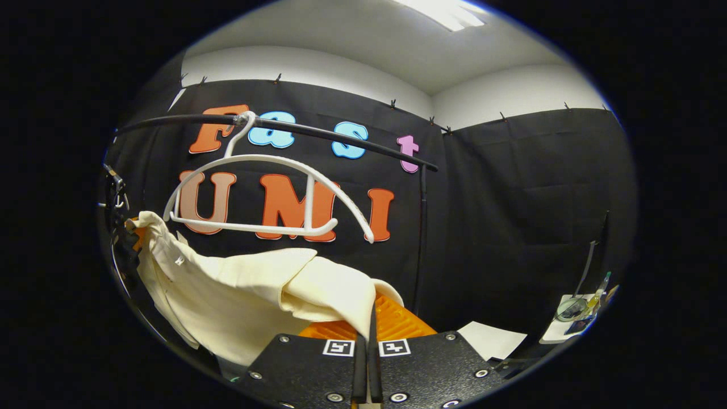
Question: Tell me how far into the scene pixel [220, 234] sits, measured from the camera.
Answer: Maybe 61.6 centimeters.

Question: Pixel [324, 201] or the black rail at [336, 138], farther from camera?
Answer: It's pixel [324, 201].

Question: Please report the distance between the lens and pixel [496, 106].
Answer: Maybe 113.7 centimeters.

